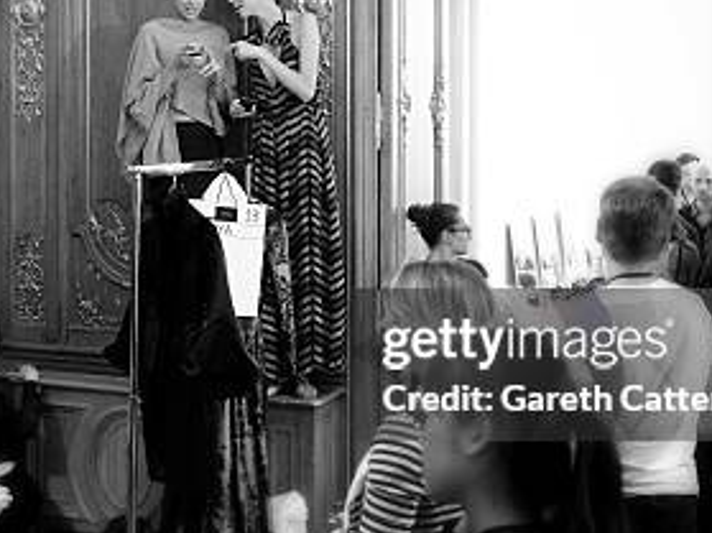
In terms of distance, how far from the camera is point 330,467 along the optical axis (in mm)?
4187

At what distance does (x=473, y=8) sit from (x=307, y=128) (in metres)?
0.97

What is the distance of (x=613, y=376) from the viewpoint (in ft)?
7.35

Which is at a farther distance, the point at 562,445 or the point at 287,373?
the point at 287,373

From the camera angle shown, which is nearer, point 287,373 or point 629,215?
point 629,215

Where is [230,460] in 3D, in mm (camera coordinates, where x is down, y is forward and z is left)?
(518, 3592, 335)

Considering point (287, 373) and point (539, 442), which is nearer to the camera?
point (539, 442)

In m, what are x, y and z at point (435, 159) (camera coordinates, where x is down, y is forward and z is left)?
(-0.36, 4.57, -0.27)

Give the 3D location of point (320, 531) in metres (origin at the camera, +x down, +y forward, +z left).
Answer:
(0.81, 4.13, 0.11)

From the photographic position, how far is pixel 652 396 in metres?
2.37

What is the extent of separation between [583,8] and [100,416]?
2.13 metres

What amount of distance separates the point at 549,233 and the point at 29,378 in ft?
5.97

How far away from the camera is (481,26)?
182 inches

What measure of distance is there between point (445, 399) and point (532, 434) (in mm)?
111

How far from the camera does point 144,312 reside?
3.45 metres

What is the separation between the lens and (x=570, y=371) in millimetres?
1510

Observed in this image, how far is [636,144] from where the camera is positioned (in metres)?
4.47

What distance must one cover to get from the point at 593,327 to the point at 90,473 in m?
2.49

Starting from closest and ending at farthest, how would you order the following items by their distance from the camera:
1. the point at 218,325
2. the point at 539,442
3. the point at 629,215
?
the point at 539,442, the point at 629,215, the point at 218,325

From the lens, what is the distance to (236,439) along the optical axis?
361cm

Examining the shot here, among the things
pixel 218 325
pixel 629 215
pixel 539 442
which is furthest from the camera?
pixel 218 325

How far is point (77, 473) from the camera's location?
4.55 m

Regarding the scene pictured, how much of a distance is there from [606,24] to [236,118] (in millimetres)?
1279
